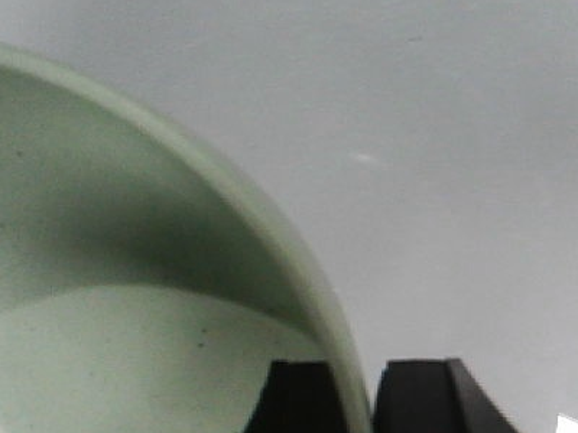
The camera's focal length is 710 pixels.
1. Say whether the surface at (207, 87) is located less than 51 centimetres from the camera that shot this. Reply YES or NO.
YES
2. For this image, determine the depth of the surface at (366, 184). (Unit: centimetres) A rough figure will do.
About 24 centimetres from the camera.
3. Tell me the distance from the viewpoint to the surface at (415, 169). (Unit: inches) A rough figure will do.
9 inches or so.
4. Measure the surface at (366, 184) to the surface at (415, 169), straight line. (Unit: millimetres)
~17 millimetres
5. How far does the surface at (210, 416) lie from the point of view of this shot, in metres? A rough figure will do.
Depth: 0.16 metres.
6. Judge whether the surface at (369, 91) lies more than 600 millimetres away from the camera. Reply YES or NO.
NO
